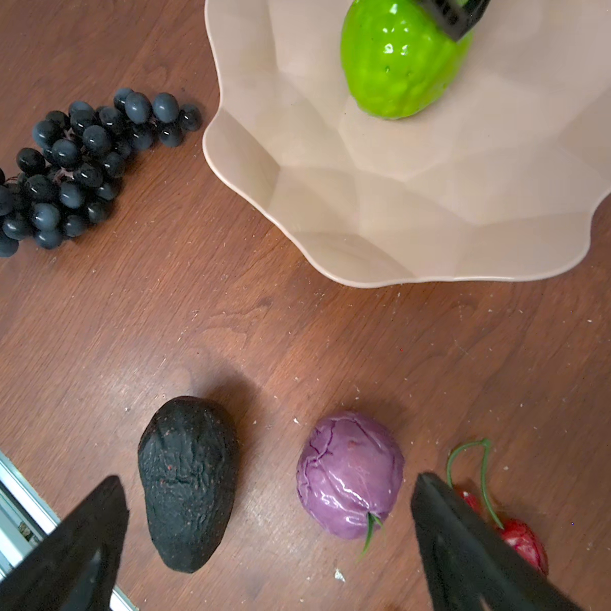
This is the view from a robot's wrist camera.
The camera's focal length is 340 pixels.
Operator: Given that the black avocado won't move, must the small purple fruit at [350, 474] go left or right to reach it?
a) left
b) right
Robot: a) left
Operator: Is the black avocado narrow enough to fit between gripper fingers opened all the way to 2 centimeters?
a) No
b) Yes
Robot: a) No
